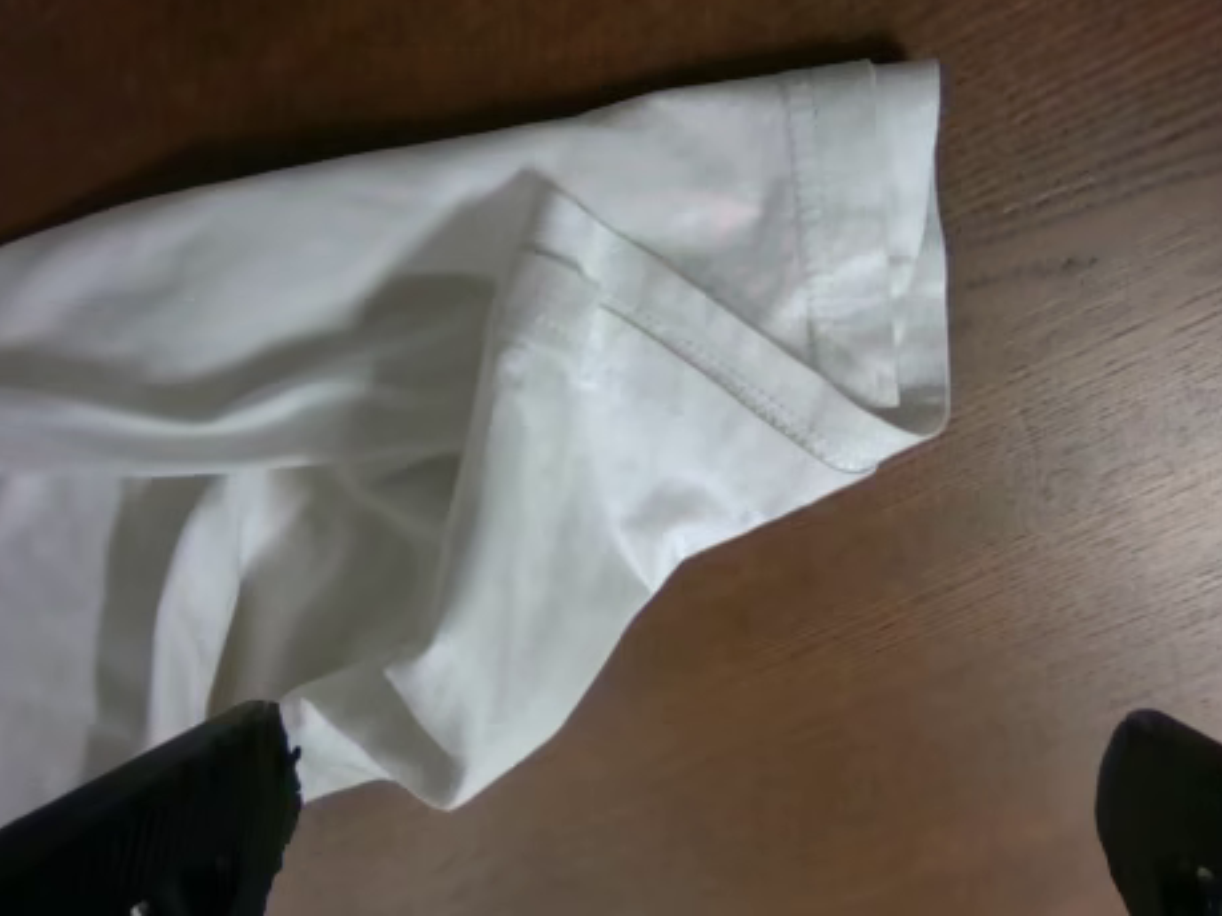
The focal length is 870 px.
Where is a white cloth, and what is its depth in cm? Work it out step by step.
Position in the image: (312, 435)
Edge pixels: (346, 160), (444, 805)
Size in the image = √((444 − 346)² + (805 − 160)²) = 652 px
Physical size ≈ 16.7 cm
Depth = focal length × physical size ÷ size in the image = 870 × 16.7 ÷ 652 = 22.3 cm
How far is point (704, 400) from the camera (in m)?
0.23
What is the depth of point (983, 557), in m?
0.25
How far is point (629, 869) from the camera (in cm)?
30.3
